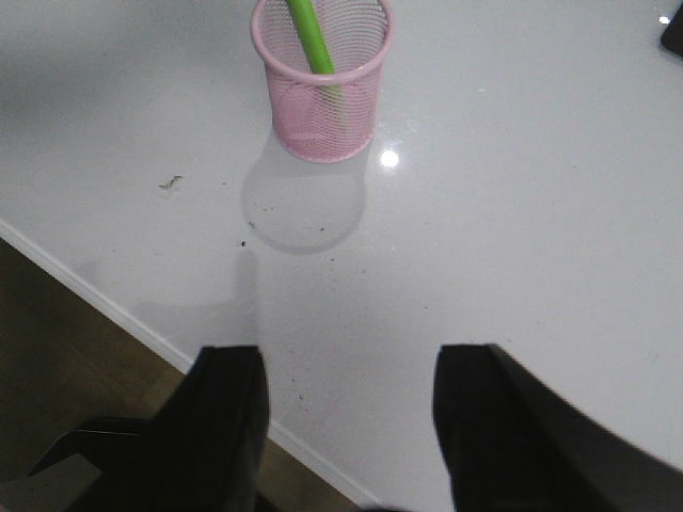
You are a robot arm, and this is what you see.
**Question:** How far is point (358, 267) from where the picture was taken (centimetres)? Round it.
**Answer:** Its depth is about 37 cm.

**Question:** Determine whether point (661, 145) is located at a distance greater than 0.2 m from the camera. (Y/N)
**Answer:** Y

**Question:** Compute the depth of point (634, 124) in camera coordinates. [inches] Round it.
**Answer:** 17 in from the camera.

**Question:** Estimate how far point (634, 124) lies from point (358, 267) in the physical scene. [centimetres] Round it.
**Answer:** They're about 26 cm apart.

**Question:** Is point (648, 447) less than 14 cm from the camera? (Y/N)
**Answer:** N

